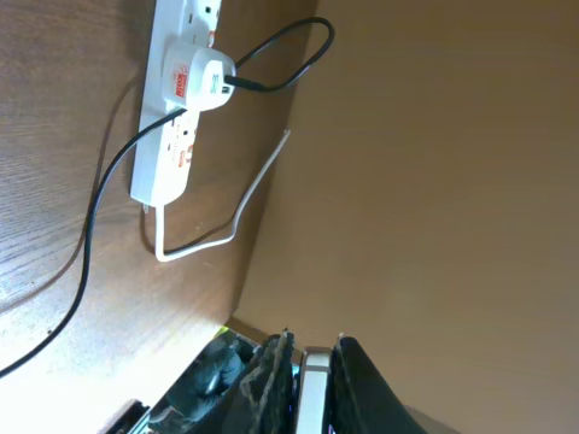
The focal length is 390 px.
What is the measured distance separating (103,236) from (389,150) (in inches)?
18.89

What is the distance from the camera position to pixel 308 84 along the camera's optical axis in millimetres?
703

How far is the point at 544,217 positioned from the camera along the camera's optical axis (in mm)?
602

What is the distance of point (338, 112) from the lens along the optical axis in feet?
2.275

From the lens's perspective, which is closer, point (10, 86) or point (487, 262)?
point (10, 86)

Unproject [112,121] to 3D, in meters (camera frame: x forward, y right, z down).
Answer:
(0.322, -0.140, -0.076)

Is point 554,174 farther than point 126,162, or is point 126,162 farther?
point 554,174

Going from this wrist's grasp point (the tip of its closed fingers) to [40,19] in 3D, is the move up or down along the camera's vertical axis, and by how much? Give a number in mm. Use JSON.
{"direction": "up", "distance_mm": 149}

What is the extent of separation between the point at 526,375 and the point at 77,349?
716 millimetres

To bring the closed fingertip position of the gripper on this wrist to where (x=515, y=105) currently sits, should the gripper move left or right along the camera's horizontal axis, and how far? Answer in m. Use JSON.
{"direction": "right", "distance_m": 0.344}

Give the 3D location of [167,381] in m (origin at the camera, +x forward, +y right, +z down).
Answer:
(0.652, -0.198, 0.269)

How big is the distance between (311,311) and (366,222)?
23.4cm

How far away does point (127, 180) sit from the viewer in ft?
1.201

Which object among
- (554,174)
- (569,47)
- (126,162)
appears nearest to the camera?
(126,162)

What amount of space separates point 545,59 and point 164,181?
22.13 inches

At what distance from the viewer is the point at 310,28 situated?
0.672 metres

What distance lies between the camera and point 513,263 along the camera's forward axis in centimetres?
63.8

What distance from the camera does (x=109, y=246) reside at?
37.7 centimetres

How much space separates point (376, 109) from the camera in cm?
66.4

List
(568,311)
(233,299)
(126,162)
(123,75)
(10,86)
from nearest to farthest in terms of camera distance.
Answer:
(10,86)
(123,75)
(126,162)
(568,311)
(233,299)

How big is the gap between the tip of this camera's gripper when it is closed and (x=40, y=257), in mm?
284

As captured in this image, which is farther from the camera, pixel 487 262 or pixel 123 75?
pixel 487 262

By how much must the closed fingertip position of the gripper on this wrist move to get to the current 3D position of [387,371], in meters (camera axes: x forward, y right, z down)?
(0.692, 0.195, 0.284)

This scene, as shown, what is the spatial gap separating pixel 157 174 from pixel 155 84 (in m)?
0.077

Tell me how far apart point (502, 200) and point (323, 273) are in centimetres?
35.6

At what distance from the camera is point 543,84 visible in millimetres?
558

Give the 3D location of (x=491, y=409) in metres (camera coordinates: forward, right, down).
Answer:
(0.721, 0.389, 0.371)
